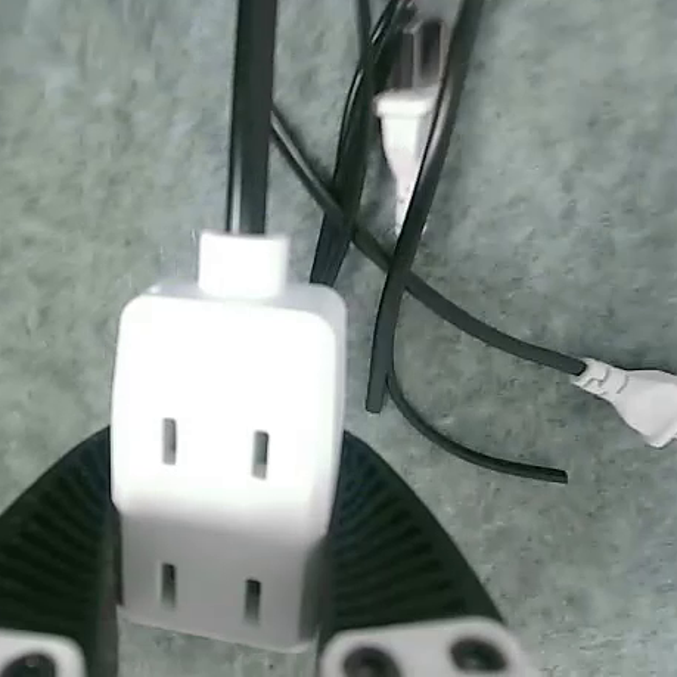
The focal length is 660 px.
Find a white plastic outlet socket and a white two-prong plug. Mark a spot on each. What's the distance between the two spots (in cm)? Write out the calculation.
White plastic outlet socket: pixel (227, 396), depth ~ 10.0 cm
White two-prong plug: pixel (648, 401), depth ~ 21.2 cm
Gap in the image plane ~ 12.8 cm
Depth gap = 21.2 - 10.0 = 11.2 cm
Distance = sqrt(gap in the image plane**2 + depth gap**2) = sqrt(12.8**2 + 11.2**2) = 17.0 cm
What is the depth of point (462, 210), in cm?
19.3
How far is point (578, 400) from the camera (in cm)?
22.2
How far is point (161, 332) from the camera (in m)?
0.100
